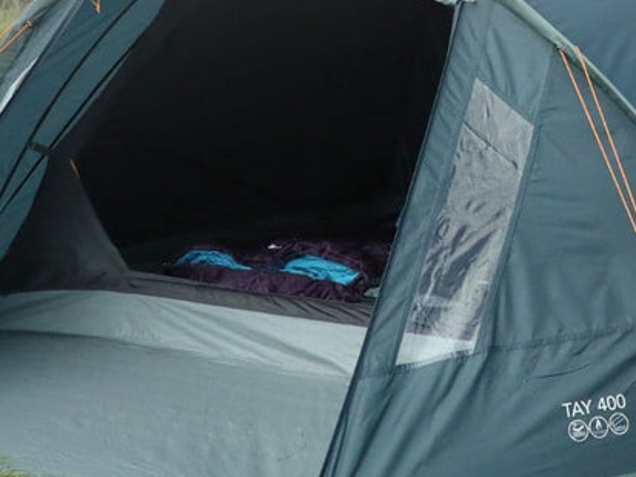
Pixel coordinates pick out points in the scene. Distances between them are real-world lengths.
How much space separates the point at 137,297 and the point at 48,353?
28cm

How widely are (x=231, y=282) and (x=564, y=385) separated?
1439mm

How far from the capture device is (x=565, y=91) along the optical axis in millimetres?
3426

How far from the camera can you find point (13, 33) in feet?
14.6

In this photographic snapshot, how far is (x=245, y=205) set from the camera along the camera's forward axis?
5589mm

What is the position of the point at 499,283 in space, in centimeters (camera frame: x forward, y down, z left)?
(334, 10, -40)

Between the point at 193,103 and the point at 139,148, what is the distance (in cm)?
25

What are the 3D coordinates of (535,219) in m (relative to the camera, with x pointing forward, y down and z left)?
(3.39, -0.04, -0.48)

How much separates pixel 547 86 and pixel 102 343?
5.09ft

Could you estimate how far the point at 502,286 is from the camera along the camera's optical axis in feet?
11.0

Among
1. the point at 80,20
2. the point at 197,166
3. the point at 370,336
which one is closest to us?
the point at 370,336

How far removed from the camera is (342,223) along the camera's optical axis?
5.73 metres

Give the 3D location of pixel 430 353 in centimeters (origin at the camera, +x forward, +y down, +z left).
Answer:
(331, 25, -24)

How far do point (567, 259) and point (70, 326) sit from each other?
5.29 feet

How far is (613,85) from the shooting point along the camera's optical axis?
11.2 feet

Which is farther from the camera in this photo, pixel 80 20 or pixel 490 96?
pixel 80 20

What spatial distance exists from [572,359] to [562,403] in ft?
0.34

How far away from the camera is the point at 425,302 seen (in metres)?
3.33

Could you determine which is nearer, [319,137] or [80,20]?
[80,20]

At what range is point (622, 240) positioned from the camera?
3.40 metres

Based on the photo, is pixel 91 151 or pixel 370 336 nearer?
pixel 370 336

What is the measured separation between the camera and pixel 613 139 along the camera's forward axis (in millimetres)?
3427

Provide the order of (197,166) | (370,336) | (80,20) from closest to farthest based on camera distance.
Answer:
(370,336) < (80,20) < (197,166)
